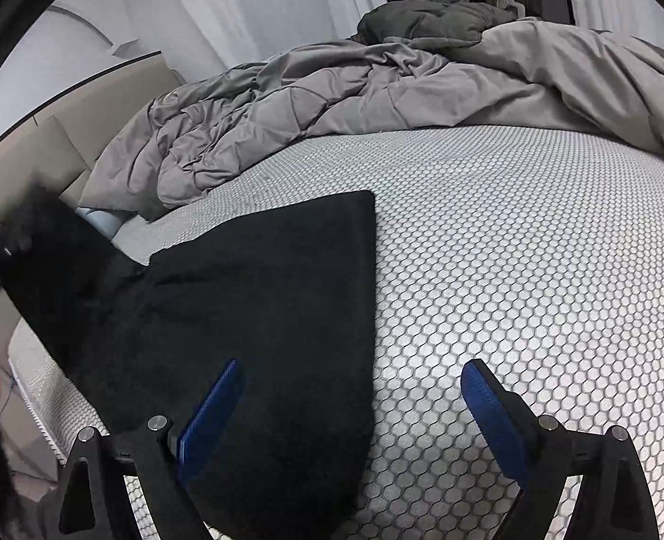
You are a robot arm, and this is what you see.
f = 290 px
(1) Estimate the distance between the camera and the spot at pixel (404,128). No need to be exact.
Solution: 479 millimetres
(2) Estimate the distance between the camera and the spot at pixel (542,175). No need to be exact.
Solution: 252 millimetres
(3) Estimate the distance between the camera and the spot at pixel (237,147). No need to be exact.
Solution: 604 millimetres
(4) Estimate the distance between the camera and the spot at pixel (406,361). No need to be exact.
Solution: 173 millimetres
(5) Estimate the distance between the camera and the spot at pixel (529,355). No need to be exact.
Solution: 145 millimetres
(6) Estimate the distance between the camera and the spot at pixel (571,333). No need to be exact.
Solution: 137 millimetres
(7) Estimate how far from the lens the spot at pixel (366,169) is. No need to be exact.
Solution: 397 millimetres
